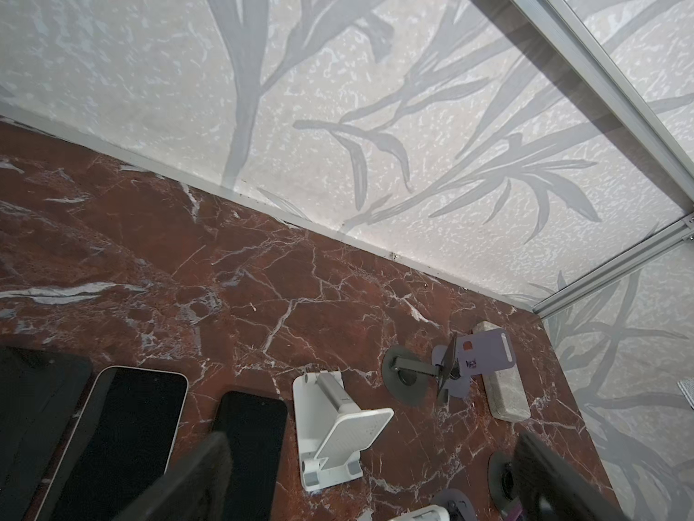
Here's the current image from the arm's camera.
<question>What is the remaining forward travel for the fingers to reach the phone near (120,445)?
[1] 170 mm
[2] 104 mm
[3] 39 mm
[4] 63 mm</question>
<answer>[2]</answer>
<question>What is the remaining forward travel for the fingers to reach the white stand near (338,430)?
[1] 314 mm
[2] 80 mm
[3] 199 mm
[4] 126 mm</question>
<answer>[4]</answer>
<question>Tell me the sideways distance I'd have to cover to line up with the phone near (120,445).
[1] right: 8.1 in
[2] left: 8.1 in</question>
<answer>[2]</answer>
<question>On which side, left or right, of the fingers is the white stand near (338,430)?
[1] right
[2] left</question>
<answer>[2]</answer>
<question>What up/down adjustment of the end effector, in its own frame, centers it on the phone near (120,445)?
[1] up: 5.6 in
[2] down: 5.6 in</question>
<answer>[2]</answer>
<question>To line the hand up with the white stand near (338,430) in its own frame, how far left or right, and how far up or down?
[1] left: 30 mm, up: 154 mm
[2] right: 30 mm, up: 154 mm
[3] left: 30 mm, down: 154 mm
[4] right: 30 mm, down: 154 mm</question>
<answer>[3]</answer>
